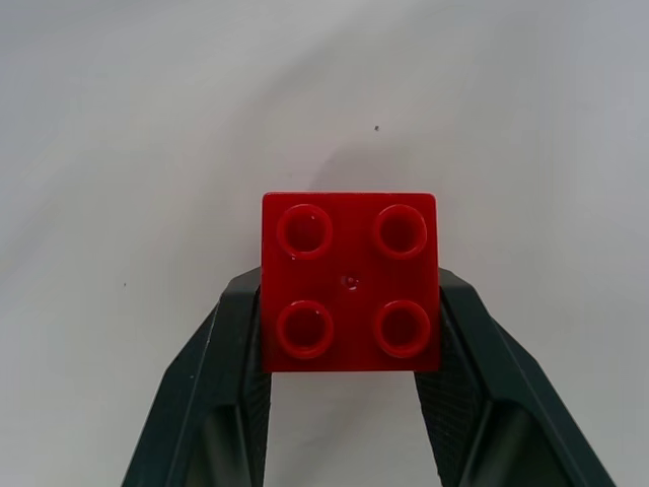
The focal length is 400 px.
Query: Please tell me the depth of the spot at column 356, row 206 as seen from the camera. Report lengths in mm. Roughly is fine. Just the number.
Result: 74
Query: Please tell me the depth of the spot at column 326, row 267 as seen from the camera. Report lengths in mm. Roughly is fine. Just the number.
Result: 74
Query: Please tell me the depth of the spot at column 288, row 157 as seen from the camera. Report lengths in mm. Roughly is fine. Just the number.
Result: 123
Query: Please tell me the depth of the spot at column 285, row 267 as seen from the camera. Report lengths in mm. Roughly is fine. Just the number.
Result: 74
